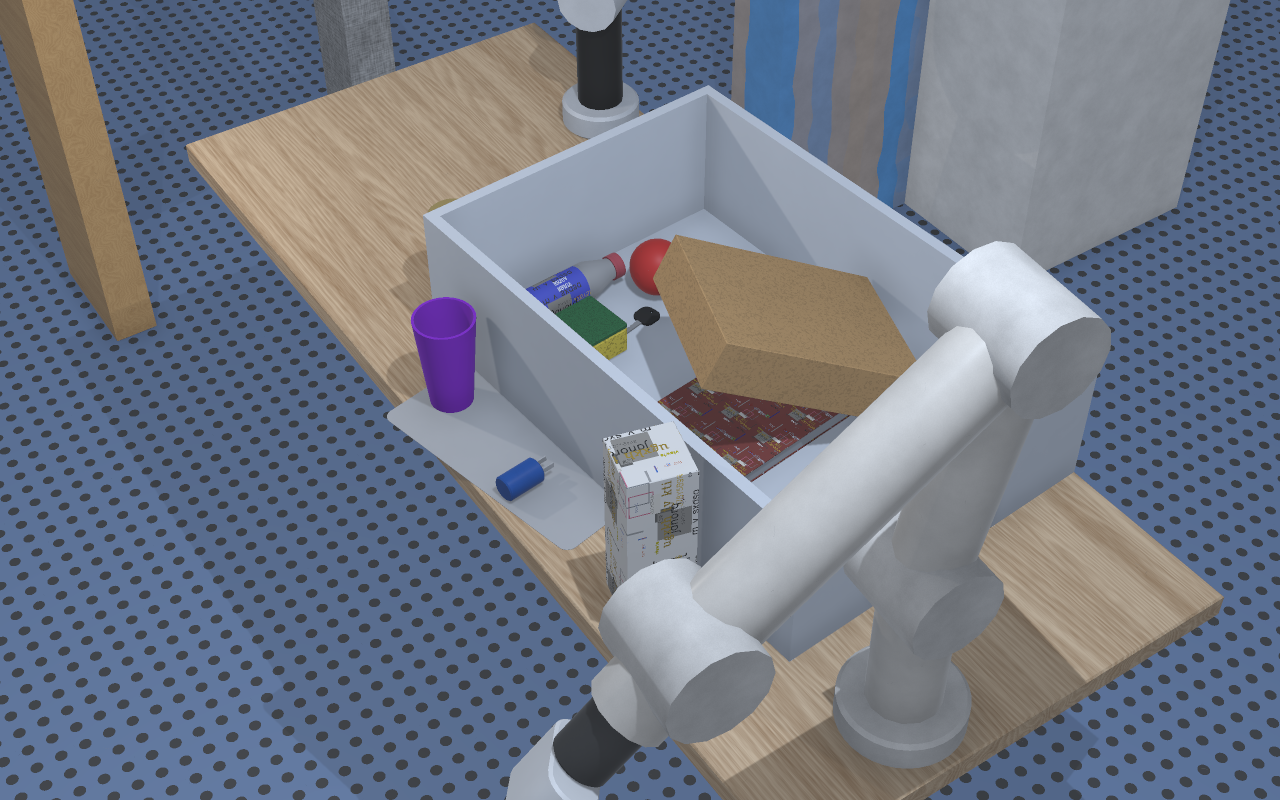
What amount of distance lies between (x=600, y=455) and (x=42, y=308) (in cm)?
194.1

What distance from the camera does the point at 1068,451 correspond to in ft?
5.86

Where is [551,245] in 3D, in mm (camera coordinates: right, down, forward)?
(-102, -178, 2007)

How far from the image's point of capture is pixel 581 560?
5.694ft

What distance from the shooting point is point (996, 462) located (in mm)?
1346

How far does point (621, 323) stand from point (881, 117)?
1591 millimetres

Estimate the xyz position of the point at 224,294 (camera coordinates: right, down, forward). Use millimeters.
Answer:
(-806, -205, 3381)

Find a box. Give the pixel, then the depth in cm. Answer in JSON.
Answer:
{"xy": [780, 327], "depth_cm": 176.1}

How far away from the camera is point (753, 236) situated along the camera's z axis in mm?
2088

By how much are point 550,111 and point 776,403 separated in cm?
64.2

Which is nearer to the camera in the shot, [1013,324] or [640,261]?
[1013,324]

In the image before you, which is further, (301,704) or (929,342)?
(301,704)

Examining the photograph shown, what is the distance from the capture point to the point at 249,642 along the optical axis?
275.7cm

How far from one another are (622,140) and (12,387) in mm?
1673

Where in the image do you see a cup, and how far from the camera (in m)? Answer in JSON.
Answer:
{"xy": [447, 351], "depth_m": 1.817}

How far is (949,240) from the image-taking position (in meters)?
3.50

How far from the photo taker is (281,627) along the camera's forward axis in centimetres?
277.9

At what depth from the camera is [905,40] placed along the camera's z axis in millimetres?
3281

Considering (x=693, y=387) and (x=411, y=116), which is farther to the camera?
(x=411, y=116)
